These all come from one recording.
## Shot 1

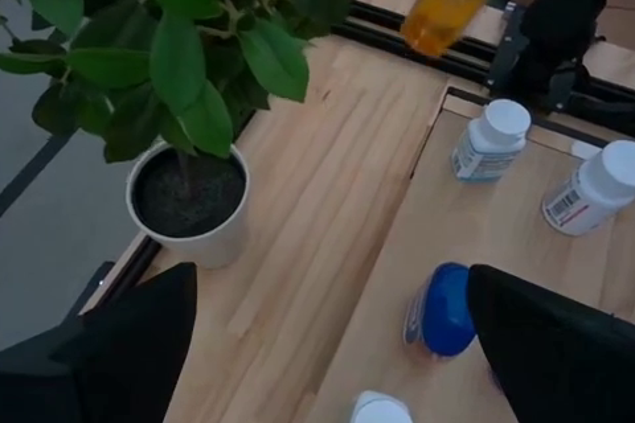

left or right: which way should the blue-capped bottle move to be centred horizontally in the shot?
left
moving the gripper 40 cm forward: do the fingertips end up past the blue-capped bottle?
yes
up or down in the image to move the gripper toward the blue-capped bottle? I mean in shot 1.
down
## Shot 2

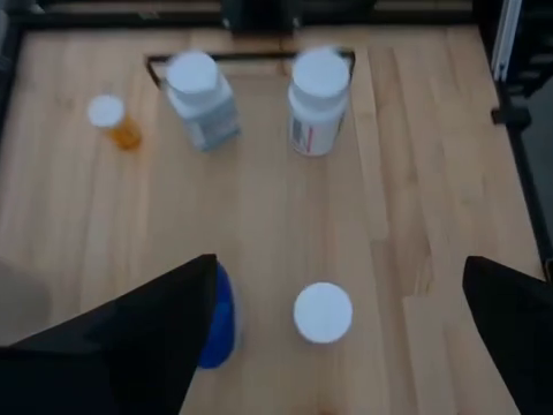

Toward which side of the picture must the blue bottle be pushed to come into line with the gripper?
right
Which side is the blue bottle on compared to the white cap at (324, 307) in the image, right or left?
left
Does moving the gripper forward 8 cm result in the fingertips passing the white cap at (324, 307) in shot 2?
no
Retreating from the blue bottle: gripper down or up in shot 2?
up
